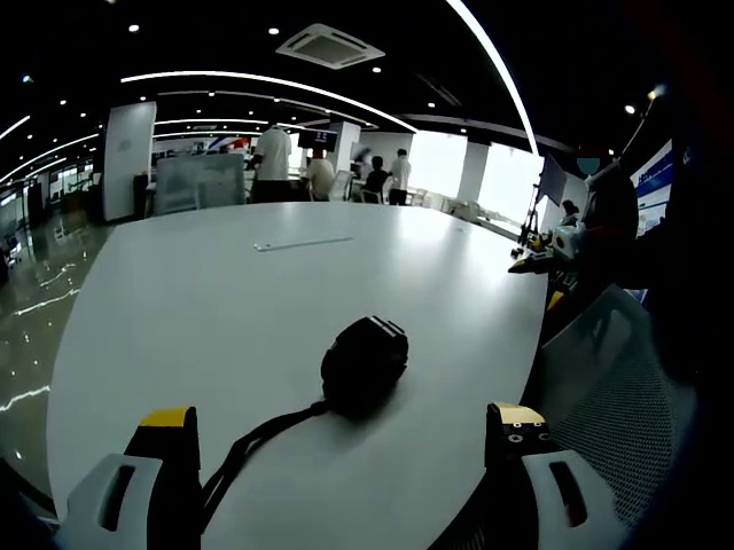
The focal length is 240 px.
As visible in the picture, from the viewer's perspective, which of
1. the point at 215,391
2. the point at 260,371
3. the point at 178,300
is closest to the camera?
the point at 215,391

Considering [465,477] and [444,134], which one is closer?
[465,477]

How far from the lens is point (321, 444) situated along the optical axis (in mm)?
176

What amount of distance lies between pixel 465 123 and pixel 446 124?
78.3cm

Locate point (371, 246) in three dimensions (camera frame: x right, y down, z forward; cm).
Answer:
(3.5, -10.6, 62.5)

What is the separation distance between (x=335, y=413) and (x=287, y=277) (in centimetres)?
26.5

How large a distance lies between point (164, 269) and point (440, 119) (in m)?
6.273

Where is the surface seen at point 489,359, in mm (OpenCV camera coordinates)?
(193, 105, 306)

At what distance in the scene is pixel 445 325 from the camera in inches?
14.34

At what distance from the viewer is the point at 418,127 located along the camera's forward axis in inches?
216.05

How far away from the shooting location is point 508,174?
4.390 m

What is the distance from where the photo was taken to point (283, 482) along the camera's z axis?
136 mm

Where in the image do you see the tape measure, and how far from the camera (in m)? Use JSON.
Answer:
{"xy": [364, 363], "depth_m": 0.201}

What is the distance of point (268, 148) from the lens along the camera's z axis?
2.426 meters

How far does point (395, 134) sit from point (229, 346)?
712.5cm

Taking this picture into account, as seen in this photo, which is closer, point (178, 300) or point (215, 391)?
point (215, 391)

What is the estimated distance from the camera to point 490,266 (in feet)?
2.269

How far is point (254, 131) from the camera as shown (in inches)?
207.03
